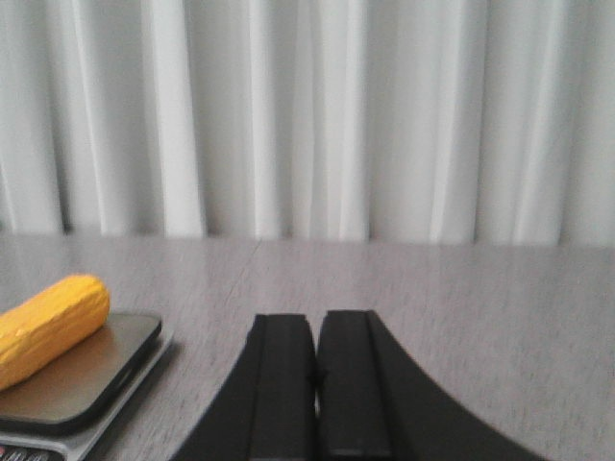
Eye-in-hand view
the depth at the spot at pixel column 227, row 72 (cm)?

71.7

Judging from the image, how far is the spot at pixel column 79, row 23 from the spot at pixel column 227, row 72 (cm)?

22.0

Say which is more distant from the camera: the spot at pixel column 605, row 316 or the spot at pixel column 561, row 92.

spot at pixel column 561, row 92

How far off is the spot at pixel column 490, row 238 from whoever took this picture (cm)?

75.4

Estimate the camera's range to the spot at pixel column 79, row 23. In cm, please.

69.1

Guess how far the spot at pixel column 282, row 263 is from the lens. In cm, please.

64.9

